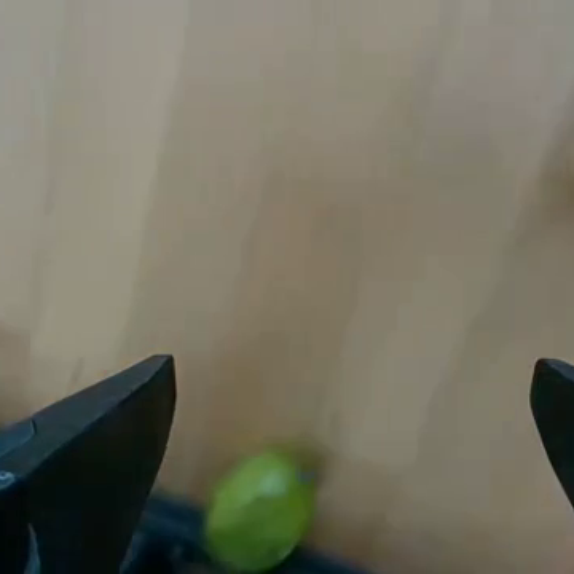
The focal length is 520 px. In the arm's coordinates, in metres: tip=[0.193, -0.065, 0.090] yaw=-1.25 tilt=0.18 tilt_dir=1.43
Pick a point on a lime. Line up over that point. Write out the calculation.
Lime: pixel (259, 509)
Going straight down, the gripper lands at: (357, 269)
Gap right in the picture ≈ -0.037 m
Gap up in the picture ≈ -0.098 m
Picture right, in the arm's axes = (cos(yaw), sin(yaw)) = (cos(-1.25), sin(-1.25)) = (0.315, -0.949)
Picture up, in the arm's axes = (-sin(yaw), cos(yaw)) = (0.949, 0.315)
Move = gap right × picture right + gap up × picture up = -0.037 × (0.315, -0.949) + (-0.098) × (0.949, 0.315) = (-0.105, 0.004) m
Target = tip + move = (0.193, -0.065) + (-0.105, 0.004) = (0.088, -0.061) m
Distance to move = √((-0.105)² + 0.004²) = 0.105 m
Lined up already (within 0.02 m)? 0.105 ≥ 0.02, so no
